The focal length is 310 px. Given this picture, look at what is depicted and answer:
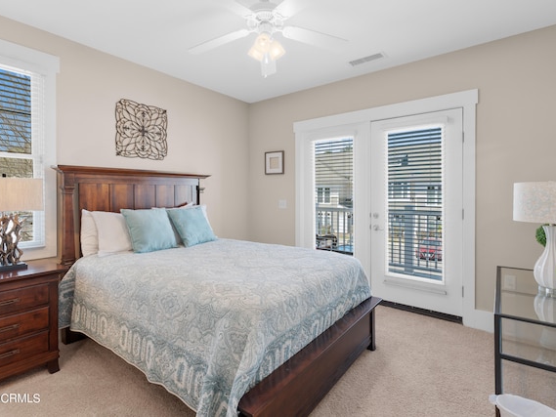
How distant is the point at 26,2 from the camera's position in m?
2.23

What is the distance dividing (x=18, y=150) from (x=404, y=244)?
3750 mm

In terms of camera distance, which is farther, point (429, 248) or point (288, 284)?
point (429, 248)

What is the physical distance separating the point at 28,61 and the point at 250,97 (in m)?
2.58

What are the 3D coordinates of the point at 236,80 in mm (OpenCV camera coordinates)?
(-506, -1564, 3796)

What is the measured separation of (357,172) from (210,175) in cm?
184

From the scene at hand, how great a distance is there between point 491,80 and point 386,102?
94 cm

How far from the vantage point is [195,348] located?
1591 millimetres

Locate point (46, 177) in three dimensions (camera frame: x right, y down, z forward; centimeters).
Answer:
(-200, -27, 262)

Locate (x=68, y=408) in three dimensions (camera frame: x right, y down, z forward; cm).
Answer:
(-124, 119, 181)

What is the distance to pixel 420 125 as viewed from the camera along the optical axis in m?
3.30

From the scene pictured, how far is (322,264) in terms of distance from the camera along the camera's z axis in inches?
89.0

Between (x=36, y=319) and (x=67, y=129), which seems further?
(x=67, y=129)

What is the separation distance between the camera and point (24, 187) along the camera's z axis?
207 centimetres

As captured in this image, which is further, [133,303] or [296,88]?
[296,88]

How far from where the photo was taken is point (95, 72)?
2939 mm

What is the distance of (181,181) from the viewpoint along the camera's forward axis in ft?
11.8

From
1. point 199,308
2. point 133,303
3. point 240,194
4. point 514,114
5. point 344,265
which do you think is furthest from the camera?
point 240,194

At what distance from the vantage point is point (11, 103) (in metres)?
2.45

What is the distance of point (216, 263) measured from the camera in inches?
88.3

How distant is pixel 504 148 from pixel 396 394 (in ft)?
7.63

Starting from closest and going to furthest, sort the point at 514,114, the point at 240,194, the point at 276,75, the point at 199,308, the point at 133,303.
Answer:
1. the point at 199,308
2. the point at 133,303
3. the point at 514,114
4. the point at 276,75
5. the point at 240,194

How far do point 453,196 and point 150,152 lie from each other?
3204 mm
